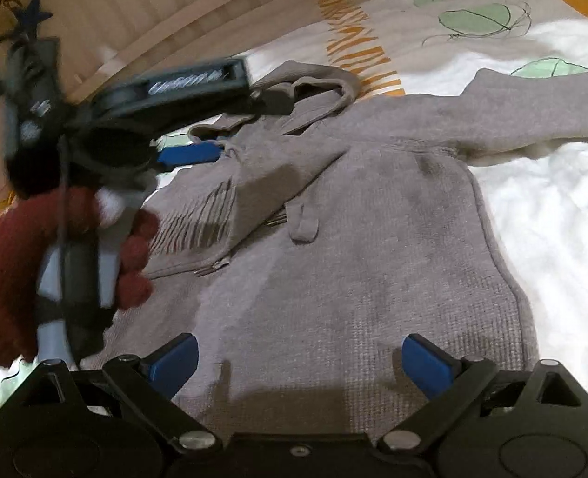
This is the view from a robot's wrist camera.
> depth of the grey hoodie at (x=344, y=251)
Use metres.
0.233 m
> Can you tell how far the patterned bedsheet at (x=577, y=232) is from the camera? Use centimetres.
15.3 cm
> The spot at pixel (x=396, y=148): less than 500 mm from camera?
yes
